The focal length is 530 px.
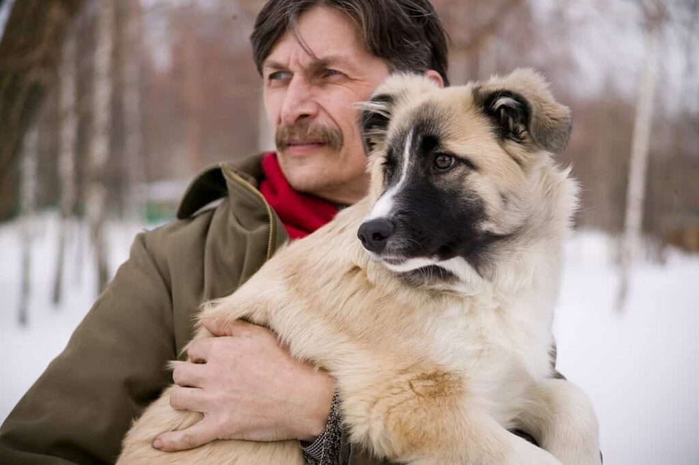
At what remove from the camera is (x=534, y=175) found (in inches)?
87.0

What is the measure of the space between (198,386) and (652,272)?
16.0 meters

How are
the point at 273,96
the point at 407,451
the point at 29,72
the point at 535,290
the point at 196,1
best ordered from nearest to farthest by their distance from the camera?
the point at 407,451
the point at 535,290
the point at 273,96
the point at 29,72
the point at 196,1

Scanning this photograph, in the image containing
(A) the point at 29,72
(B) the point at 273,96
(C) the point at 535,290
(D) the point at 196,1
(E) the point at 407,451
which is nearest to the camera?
(E) the point at 407,451

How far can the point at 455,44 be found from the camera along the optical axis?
23.9 ft

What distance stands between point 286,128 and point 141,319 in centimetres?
116

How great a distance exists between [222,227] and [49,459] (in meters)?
1.22

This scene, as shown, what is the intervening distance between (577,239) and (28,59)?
21712 mm

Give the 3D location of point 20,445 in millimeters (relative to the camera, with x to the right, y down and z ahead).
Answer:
(-1229, 796, 1984)

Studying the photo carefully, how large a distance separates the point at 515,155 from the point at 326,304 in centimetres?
98

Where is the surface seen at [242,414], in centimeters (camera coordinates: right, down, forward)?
(-40, 68, 200)

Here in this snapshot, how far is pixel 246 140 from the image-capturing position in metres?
23.3

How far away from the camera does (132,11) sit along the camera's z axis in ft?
32.8

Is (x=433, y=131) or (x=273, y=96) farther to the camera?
(x=273, y=96)

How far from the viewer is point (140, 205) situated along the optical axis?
23469 mm

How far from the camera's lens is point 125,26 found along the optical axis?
1001cm

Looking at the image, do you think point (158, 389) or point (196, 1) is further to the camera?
point (196, 1)

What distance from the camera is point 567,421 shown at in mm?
2078

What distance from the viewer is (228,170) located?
2.67 meters

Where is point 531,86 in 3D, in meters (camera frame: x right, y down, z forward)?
(0.74, -0.60, 2.17)

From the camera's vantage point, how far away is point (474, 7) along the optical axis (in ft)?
29.1

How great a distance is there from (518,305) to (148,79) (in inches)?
744
